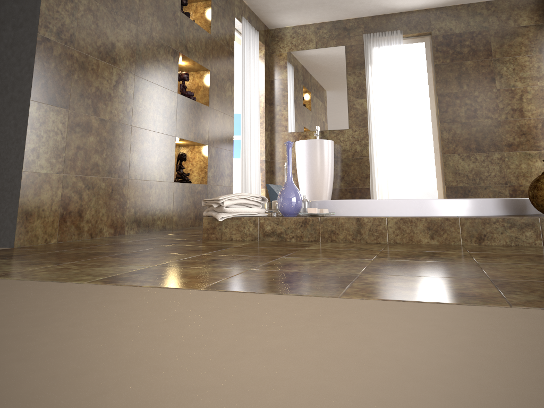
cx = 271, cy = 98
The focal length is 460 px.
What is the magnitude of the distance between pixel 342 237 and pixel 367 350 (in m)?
1.71

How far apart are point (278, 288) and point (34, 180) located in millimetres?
1716

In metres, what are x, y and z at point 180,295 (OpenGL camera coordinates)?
(-0.20, -0.44, -1.03)

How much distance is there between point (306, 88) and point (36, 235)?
404 cm

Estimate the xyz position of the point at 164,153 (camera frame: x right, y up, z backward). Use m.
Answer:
(-0.82, -0.42, -3.48)

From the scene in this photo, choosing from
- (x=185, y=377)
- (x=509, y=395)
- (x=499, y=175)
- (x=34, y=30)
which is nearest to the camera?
(x=509, y=395)

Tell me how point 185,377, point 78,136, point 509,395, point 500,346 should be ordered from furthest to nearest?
point 78,136 → point 500,346 → point 185,377 → point 509,395

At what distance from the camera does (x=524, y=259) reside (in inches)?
62.3

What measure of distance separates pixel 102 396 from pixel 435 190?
773cm

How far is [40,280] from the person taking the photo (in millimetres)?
1236

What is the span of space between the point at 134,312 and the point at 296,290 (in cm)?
37

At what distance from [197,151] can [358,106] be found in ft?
7.53

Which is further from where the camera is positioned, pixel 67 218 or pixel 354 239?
pixel 67 218

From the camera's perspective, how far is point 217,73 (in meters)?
4.52

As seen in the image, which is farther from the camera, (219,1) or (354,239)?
(219,1)

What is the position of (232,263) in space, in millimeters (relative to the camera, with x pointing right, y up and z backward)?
(-132, -556, -1548)

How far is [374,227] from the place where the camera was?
2263 millimetres

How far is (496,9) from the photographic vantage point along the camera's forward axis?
5.38m

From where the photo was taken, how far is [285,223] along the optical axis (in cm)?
240

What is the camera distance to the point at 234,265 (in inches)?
58.9

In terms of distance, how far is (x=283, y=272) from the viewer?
4.40 ft

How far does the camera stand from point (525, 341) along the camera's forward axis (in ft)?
2.21
